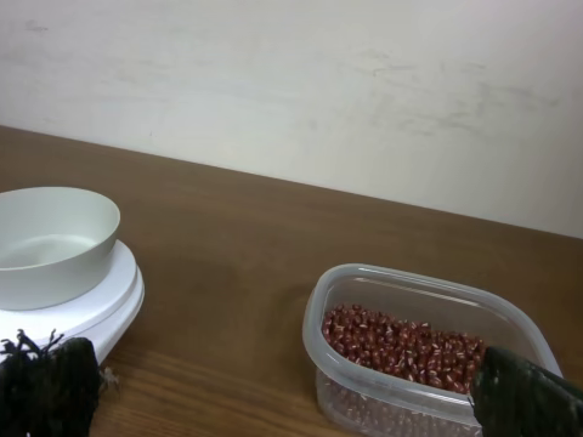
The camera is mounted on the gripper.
* **the spot at pixel [501, 148] z-depth:** 55.0 cm
* **line length the spot at pixel [276, 301] to the spot at pixel [501, 148]:** 39.5 cm
* **measured depth of the spot at pixel [276, 301]:** 37.9 cm
